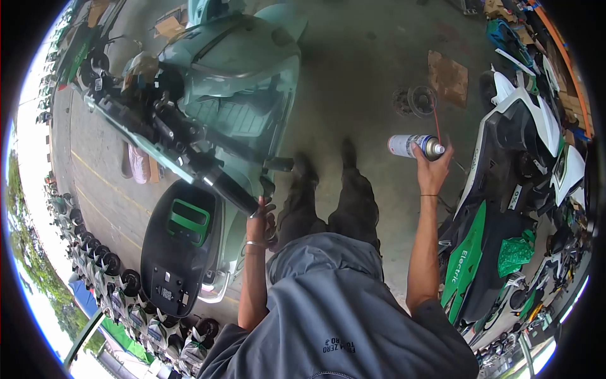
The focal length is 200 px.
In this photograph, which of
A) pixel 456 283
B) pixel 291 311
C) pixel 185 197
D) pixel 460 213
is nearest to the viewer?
pixel 291 311

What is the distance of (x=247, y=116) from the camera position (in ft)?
2.150

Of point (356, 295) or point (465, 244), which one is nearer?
point (356, 295)

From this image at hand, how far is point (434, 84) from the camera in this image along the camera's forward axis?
100.5 cm

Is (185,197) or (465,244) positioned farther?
(465,244)

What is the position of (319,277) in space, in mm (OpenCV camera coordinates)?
(32, 177, 359)

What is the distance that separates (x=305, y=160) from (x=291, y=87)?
58.3cm

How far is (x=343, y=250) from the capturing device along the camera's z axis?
0.478 metres

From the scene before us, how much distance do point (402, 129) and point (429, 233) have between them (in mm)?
1026

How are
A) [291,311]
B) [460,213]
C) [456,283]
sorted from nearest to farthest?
[291,311], [456,283], [460,213]

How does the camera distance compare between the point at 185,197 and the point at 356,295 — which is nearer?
the point at 356,295

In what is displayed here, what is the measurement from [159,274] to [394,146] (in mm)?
912

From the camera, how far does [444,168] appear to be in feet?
1.150

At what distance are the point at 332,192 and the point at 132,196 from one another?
2298 mm

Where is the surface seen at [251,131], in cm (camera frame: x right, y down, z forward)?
(-18.0, -19.5, 64.1)

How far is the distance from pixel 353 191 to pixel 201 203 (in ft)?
1.898

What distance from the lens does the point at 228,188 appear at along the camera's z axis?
12.29 inches

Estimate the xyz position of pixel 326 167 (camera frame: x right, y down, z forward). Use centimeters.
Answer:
(15.3, -14.1, 129.4)

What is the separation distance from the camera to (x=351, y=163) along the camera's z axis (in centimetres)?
125.3

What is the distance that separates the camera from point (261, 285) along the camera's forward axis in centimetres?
43.7

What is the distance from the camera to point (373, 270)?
45.5cm

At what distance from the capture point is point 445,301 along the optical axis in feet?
2.500

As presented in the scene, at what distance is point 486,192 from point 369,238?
3.217 ft
